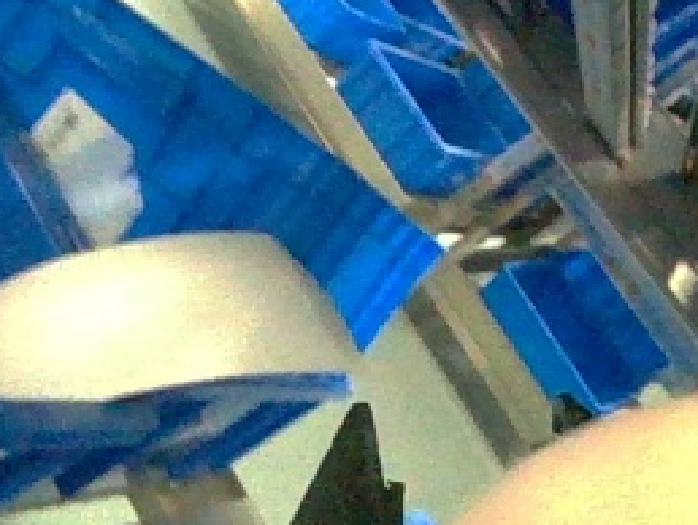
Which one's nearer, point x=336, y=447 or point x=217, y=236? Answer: point x=336, y=447
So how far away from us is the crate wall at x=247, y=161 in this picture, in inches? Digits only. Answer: 29
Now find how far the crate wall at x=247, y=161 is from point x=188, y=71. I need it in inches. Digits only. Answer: 3
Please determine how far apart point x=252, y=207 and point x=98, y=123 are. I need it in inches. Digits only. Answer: 5
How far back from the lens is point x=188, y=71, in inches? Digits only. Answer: 27
